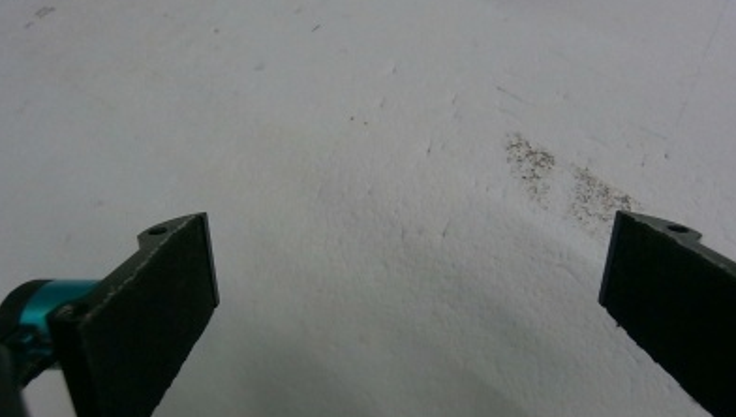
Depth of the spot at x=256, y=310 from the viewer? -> 124 mm.
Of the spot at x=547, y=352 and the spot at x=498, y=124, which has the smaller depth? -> The spot at x=547, y=352.
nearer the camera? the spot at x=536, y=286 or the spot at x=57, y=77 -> The spot at x=536, y=286.
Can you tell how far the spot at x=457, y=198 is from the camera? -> 143 mm.
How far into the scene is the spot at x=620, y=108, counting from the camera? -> 163 mm.
